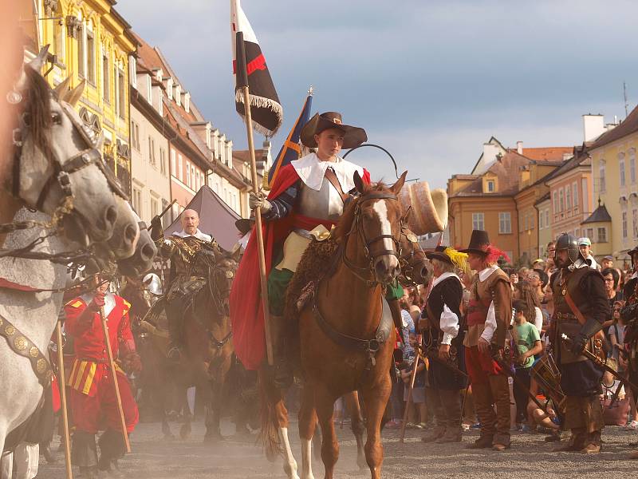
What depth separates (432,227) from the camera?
8.86 metres

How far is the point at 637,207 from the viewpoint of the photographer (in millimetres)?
72250

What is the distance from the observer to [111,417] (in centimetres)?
1029

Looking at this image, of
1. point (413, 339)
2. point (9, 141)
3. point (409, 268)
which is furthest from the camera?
point (413, 339)

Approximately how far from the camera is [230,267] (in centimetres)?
1361

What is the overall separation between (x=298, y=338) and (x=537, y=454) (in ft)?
12.8

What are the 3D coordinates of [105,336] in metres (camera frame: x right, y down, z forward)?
(-1.99, 0.90, 10.12)

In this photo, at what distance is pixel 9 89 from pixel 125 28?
138 feet

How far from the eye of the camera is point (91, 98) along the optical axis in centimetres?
4072

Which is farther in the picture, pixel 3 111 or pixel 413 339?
pixel 413 339

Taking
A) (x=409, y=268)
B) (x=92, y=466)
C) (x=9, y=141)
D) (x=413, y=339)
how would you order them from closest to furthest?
(x=9, y=141), (x=409, y=268), (x=92, y=466), (x=413, y=339)

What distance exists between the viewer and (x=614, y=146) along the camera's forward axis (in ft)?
247

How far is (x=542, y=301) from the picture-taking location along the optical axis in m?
16.3

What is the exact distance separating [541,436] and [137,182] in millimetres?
37690

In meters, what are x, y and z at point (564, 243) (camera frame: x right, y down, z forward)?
(2.55, 0.04, 11.31)

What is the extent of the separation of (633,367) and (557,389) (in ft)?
6.36

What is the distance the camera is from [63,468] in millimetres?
11320

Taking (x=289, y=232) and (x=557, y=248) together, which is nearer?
(x=289, y=232)

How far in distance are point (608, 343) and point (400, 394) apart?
483 centimetres

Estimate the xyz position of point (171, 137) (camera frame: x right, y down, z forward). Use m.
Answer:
(-7.83, -5.38, 57.50)

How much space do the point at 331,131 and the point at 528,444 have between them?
5317 millimetres

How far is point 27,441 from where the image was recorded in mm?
5527

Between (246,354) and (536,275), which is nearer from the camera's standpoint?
(246,354)
